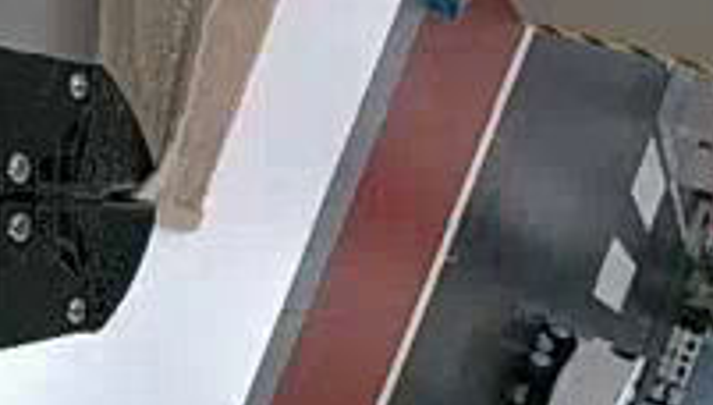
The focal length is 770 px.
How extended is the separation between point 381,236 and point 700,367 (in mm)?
12667

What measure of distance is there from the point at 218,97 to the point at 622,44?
2.635 metres

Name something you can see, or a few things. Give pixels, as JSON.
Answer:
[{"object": "towel", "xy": [225, 1]}]

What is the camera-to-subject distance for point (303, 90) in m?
0.557

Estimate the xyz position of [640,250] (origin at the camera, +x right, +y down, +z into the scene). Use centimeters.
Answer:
(299.3, 50.6, 791.7)

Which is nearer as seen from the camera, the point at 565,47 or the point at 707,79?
the point at 565,47

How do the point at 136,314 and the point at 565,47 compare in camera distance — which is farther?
the point at 565,47

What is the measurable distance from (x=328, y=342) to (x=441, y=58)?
3.349ft

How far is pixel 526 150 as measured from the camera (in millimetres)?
3693

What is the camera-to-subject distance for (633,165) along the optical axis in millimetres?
6148

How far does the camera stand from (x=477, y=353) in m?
4.052

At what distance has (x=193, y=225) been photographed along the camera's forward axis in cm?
49.4

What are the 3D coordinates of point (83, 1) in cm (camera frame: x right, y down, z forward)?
(-13.3, -9.9, 38.6)

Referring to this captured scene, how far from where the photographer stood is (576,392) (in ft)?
15.575

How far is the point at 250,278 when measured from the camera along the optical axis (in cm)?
57.3

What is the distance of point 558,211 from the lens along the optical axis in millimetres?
4592

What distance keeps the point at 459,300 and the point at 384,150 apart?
132.6 centimetres

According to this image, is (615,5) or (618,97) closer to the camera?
(615,5)
